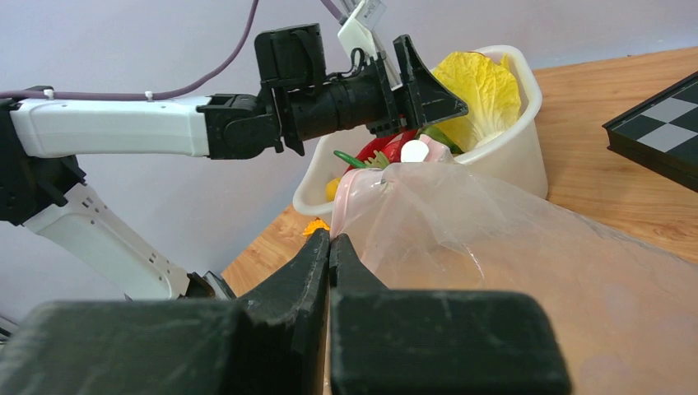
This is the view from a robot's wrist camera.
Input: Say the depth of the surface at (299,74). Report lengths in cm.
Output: 35.0 cm
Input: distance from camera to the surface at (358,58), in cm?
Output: 41.2 cm
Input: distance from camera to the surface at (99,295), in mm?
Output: 725 mm
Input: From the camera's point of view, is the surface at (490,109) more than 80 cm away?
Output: no
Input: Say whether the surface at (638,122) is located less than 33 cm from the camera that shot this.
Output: no
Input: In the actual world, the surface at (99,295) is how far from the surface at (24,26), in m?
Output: 0.512 m
